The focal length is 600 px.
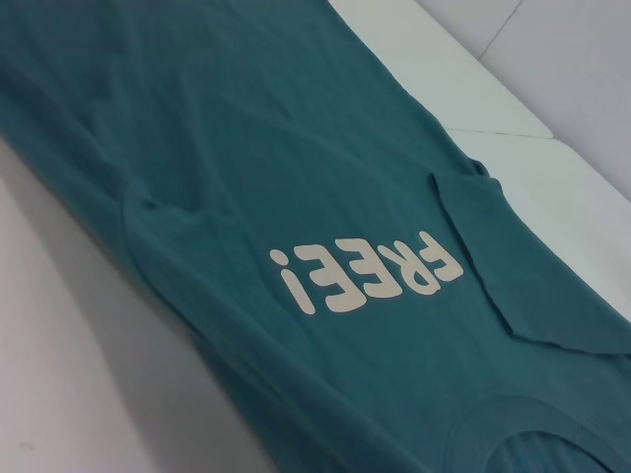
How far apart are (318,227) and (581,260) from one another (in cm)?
32.7

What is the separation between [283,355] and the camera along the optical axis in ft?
0.973

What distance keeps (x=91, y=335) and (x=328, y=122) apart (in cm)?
33.2

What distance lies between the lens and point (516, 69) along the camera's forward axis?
37.50 inches

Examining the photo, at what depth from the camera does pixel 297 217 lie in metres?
0.415

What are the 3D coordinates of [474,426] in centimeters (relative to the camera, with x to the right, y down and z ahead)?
(9.6, 10.8, 35.1)

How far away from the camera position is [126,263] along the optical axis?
308mm

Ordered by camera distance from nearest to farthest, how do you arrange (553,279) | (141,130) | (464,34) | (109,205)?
(109,205), (141,130), (553,279), (464,34)

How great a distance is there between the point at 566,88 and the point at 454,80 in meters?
0.186

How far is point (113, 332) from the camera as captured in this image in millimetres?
282

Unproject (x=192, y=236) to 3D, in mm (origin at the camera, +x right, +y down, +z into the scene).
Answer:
(-68, -3, 349)

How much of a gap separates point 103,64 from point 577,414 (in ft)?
1.341

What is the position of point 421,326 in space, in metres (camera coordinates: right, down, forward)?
(0.073, 0.057, 0.394)

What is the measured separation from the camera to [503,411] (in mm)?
373

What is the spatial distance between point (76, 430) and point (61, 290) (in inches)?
2.81

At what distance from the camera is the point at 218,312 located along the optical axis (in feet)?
1.006

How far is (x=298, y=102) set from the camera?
547 mm

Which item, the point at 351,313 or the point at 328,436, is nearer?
the point at 328,436

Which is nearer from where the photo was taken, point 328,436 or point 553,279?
point 328,436

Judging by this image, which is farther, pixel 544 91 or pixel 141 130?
pixel 544 91

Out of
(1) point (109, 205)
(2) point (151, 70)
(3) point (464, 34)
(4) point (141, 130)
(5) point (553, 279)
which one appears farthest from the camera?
(3) point (464, 34)

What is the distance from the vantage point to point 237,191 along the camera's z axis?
40.2 cm

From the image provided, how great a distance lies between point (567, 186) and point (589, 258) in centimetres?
15.8
